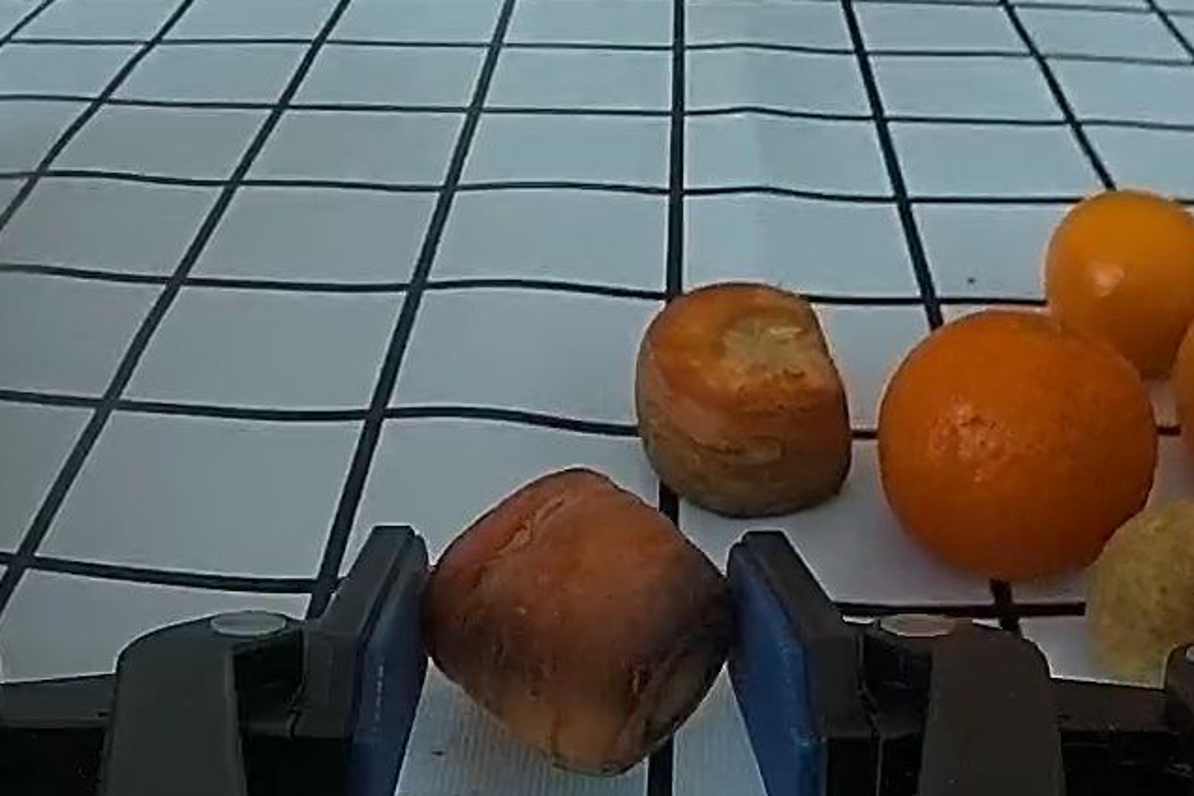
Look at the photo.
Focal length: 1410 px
Pushing a blind up over this picture from the bottom, which disappears first: the dried fruit @ (740,393) or the shrivelled brown-orange fruit @ (579,641)?
[1] the shrivelled brown-orange fruit [2] the dried fruit
Answer:
1
Pulled directly away from the camera, would the shrivelled brown-orange fruit @ (579,641) lead the way ahead of the dried fruit @ (740,393)?
[1] no [2] yes
Answer:
1
